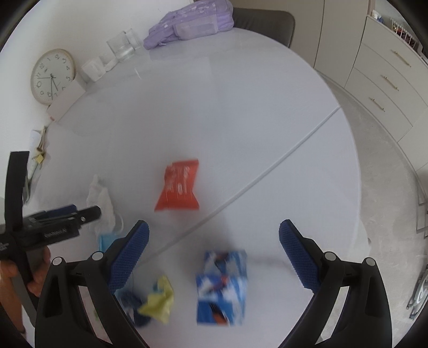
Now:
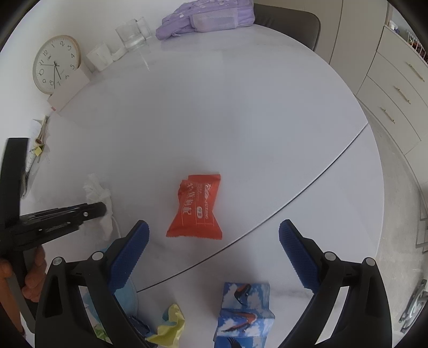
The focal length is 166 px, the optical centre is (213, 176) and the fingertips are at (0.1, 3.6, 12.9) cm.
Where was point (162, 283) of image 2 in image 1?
[153, 258]
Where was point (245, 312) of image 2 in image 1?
[223, 277]
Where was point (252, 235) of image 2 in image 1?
[229, 208]
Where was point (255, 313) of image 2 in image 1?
[232, 278]
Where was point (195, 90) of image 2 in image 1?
[180, 93]
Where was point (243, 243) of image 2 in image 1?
[221, 216]
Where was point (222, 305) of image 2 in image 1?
[203, 272]
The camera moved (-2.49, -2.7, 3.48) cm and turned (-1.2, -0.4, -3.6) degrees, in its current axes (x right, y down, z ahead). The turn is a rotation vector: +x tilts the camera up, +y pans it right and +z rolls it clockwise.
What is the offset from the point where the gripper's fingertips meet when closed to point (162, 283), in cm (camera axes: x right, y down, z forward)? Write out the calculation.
Match in image 1: (153, 258)
Lens distortion: too large to triangulate
Estimated depth: about 15.8 cm
Right of the camera: about -6.0 cm
Down from the camera: about 12.5 cm
From the fingertips = (right, down, depth) - fingertips = (-6.0, 12.5, 15.8) - (0.1, 3.6, 12.9) = (-6.1, 8.9, 2.9) cm
Would the fingertips close on that exact spot? no
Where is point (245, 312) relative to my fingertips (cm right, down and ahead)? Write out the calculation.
Match in image 1: (223, 277)
Lens distortion: too large to triangulate
Estimated depth: about 11.3 cm
Right of the camera: about 2.9 cm
Down from the camera: about 12.6 cm
From the fingertips = (right, down, depth) - fingertips = (2.9, 12.6, 11.3) - (0.1, 3.6, 12.9) = (2.8, 9.0, -1.6) cm
Would the fingertips close on that exact spot? no
